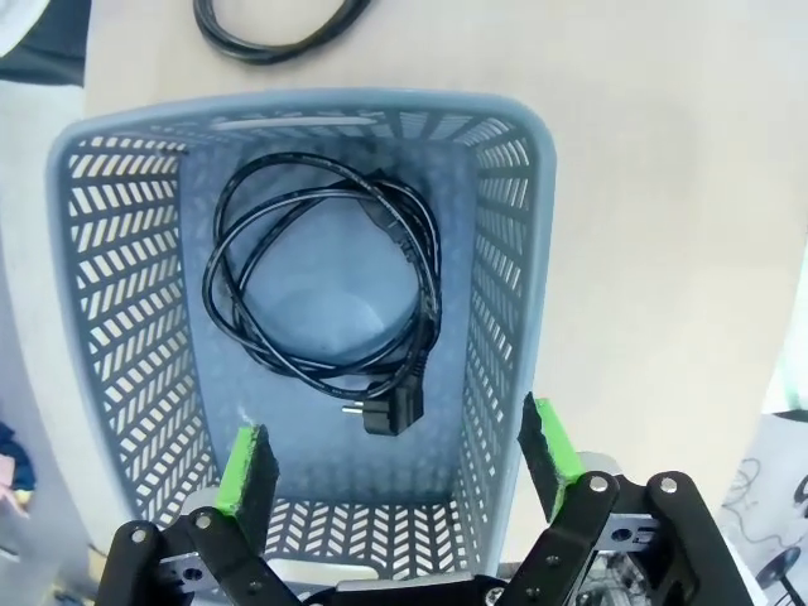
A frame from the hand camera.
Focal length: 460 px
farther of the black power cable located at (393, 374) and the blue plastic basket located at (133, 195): The black power cable
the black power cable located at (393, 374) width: 5.9 in
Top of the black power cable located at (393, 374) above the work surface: 0.9 in
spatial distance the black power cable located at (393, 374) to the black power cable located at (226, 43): 9.8 in
